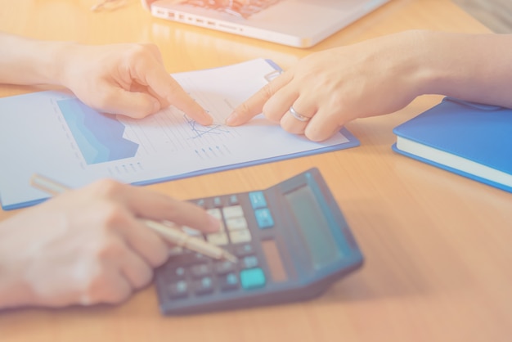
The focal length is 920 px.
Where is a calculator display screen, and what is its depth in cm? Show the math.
Location: (313, 227)
Edges: (297, 188), (329, 263)
Span in pixels = √((329 − 297)² + (263 − 188)²) = 82 px
Real span ≈ 5.6 cm
Distance from the camera = focal length × real span / span in pixels = 920 × 5.6 / 82 = 62.8 cm
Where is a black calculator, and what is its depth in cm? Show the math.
Location: (265, 249)
Edges: (159, 294), (342, 217)
Span in pixels = √((342 − 159)² + (294 − 217)²) = 199 px
Real span ≈ 13.1 cm
Distance from the camera = focal length × real span / span in pixels = 920 × 13.1 / 199 = 60.6 cm
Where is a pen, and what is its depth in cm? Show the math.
Location: (153, 225)
Edges: (30, 179), (236, 259)
Span in pixels = √((236 − 30)² + (259 − 179)²) = 221 px
Real span ≈ 14.5 cm
Distance from the camera = focal length × real span / span in pixels = 920 × 14.5 / 221 = 60.4 cm
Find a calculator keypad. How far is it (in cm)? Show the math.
Location: (229, 237)
Edges: (177, 299), (266, 200)
Span in pixels = √((266 − 177)² + (299 − 200)²) = 133 px
Real span ≈ 8.7 cm
Distance from the camera = focal length × real span / span in pixels = 920 × 8.7 / 133 = 60.2 cm
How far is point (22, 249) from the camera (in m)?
0.586
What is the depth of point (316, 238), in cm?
61.4
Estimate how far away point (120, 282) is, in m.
0.586
